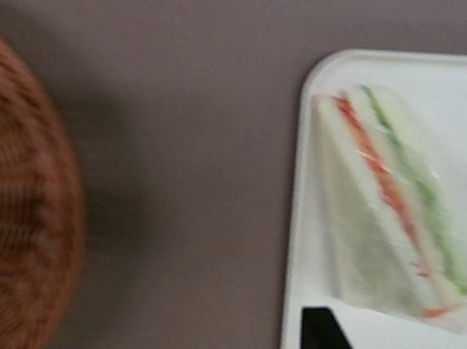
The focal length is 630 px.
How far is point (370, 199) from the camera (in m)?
0.42
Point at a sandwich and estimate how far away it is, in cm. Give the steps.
Pixel: (403, 262)
Edges: (371, 88), (413, 315)
Size in the image = sqrt((413 - 371)^2 + (315 - 88)^2) = 231 px
True size ≈ 16.2 cm
Distance = focal length * true size / size in the image = 630 * 16.2 / 231 = 44.2 cm
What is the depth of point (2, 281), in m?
0.43
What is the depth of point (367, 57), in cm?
40.2
